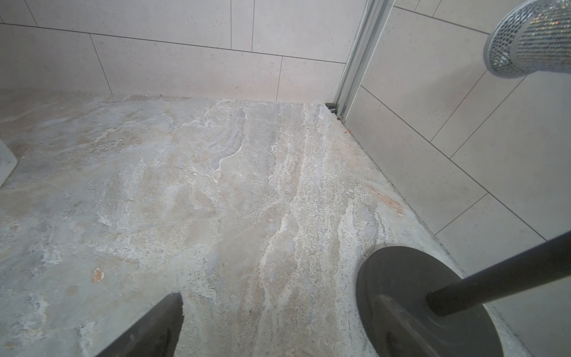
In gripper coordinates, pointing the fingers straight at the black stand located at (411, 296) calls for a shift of 112 millimeters to the right and 62 millimeters down.
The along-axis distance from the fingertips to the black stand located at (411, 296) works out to 51 millimeters.
